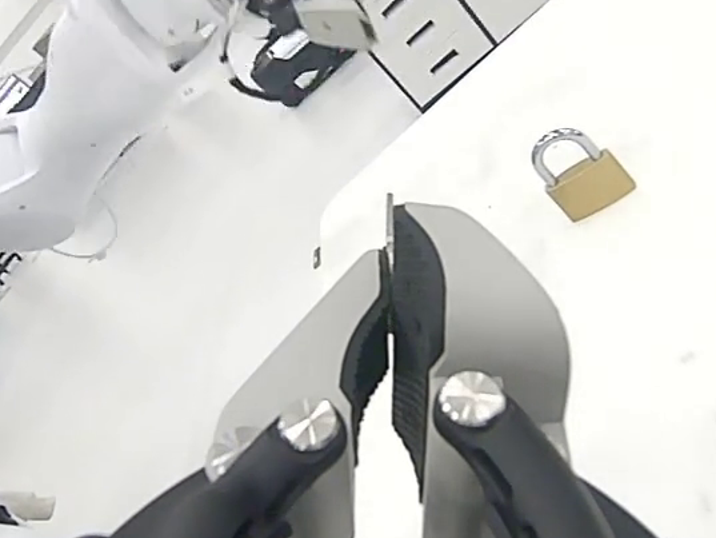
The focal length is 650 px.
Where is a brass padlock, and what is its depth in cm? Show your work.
Position in the image: (592, 184)
Edge pixels: (549, 195), (603, 151)
Apparent span = √((603 - 549)² + (195 - 151)²) = 70 px
Physical span ≈ 4.0 cm
Depth = focal length · physical span / apparent span = 650 · 4.0 / 70 = 37.1 cm
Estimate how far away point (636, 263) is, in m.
0.341
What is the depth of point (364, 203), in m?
0.667
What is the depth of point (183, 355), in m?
2.630
